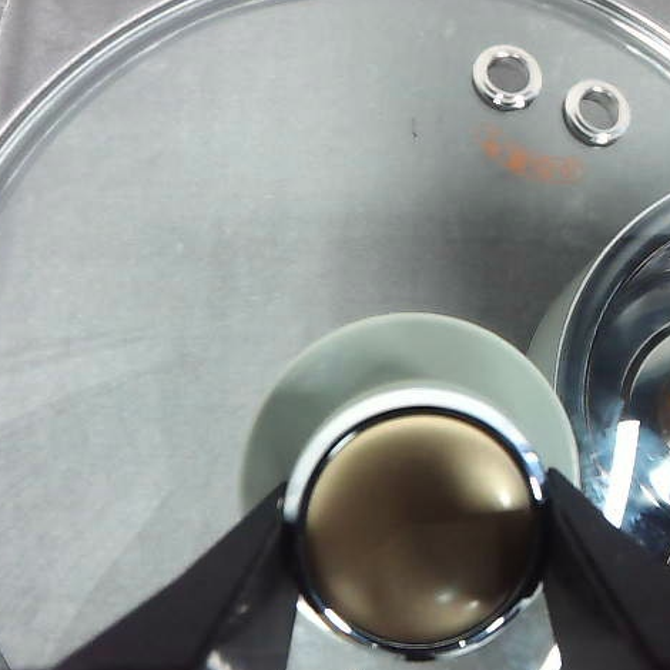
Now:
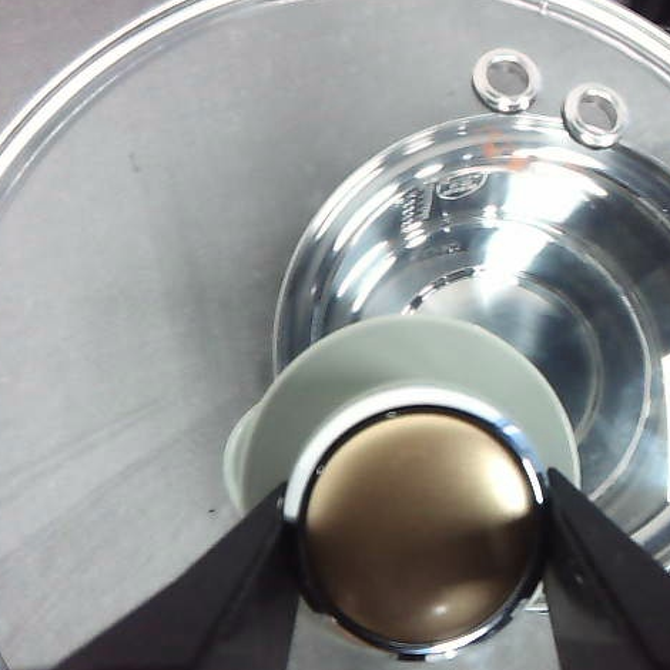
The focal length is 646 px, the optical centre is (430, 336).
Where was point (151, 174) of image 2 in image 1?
[430, 143]
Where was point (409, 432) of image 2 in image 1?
moved
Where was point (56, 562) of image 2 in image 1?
hidden
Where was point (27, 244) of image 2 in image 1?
[306, 181]
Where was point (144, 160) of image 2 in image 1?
[426, 128]
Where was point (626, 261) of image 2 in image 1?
out of view
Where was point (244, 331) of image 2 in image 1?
[480, 311]
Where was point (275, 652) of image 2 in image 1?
on the gripper
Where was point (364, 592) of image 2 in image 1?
moved
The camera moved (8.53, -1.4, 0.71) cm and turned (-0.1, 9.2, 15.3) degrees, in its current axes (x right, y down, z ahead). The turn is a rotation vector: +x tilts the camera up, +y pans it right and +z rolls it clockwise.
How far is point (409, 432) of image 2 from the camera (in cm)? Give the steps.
Match in image 1: it moved, so can't triangulate
Depth ≈ 10.4 cm
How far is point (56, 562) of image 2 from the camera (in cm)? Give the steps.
Match in image 1: hidden, so can't triangulate
Depth ≈ 41.1 cm
